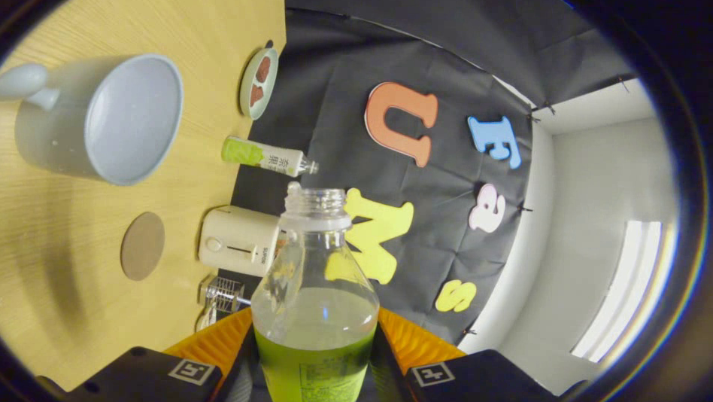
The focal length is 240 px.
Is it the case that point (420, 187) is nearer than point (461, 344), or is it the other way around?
point (420, 187)

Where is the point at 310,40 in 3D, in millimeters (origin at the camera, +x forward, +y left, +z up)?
(647, 128, 642)

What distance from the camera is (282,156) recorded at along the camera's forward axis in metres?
0.469

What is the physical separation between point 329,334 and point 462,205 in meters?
0.997

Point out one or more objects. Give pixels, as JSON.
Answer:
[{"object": "plain white wall", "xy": [590, 183]}, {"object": "light wood-grain table", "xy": [56, 288]}, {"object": "bright window", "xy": [627, 288]}]

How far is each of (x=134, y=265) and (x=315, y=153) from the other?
1.989 ft

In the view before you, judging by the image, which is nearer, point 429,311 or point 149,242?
point 149,242

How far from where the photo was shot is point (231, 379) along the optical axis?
57mm

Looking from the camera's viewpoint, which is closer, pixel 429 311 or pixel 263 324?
pixel 263 324

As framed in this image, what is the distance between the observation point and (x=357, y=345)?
93 millimetres

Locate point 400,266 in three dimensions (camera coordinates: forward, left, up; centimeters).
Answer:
(90.2, -17.7, -28.9)

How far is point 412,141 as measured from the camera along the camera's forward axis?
84.0 centimetres

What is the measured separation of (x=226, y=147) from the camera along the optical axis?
453mm

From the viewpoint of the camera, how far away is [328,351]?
86 millimetres

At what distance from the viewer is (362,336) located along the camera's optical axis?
95 millimetres

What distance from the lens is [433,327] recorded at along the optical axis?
102.4 centimetres

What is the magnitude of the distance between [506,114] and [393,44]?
702mm

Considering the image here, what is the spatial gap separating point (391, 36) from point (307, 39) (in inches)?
12.87
